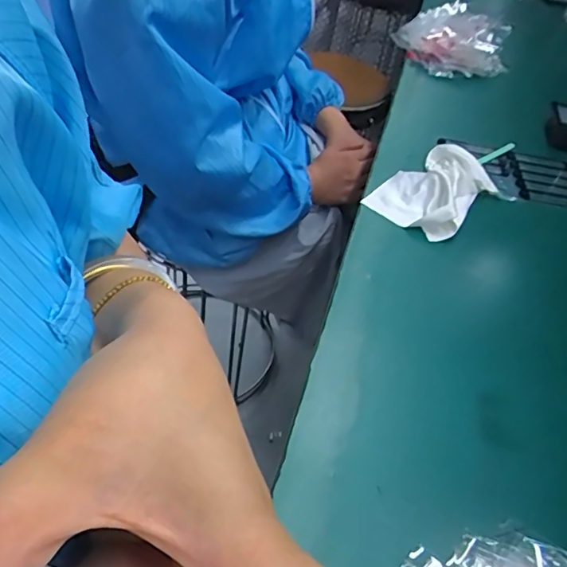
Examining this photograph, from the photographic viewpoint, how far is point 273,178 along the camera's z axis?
2.350 ft

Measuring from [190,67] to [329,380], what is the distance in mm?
341

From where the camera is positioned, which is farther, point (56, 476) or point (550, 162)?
point (550, 162)

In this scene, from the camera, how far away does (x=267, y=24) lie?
65.5cm

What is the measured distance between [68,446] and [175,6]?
1.581 ft

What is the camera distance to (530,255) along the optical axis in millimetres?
544

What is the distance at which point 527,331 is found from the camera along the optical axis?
499 mm

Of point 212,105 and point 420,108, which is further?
point 420,108

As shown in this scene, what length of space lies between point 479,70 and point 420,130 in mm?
116

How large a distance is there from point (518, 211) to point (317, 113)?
1.273 ft

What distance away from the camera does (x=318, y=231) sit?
0.784 metres

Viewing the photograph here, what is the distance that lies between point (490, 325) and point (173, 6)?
42.7 centimetres

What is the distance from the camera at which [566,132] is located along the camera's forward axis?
0.645 m

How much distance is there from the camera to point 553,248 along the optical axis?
0.548 m

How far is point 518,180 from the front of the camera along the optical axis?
23.39 inches

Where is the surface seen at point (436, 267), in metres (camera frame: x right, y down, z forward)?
(0.149, -0.015, 0.519)

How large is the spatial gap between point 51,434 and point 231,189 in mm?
535

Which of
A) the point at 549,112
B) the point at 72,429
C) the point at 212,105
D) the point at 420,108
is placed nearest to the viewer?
the point at 72,429

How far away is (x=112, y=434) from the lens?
0.430 feet

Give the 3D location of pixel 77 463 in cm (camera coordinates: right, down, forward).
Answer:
(-4.8, 4.2, 12.4)

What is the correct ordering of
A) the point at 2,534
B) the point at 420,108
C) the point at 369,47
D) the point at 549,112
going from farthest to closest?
1. the point at 369,47
2. the point at 420,108
3. the point at 549,112
4. the point at 2,534

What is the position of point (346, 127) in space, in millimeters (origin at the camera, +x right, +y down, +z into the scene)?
(98, -242, 822)

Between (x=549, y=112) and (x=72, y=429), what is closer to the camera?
(x=72, y=429)
